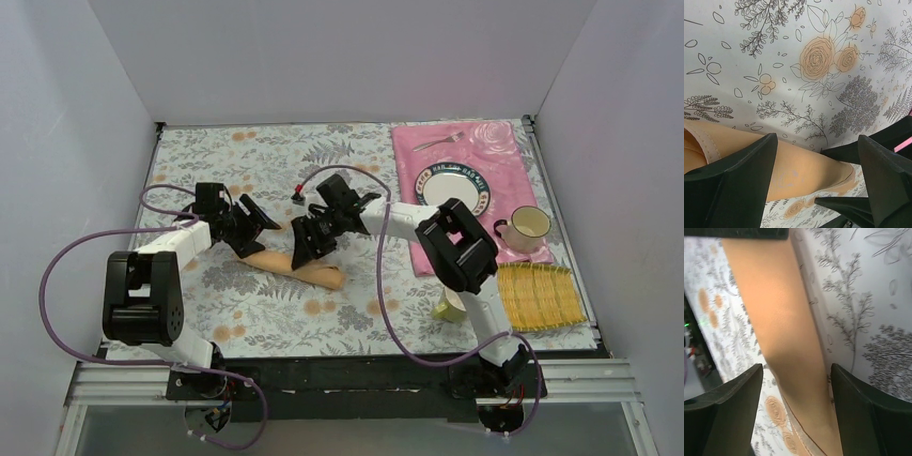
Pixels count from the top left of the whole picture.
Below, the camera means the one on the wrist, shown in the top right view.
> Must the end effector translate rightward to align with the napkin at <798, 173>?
No.
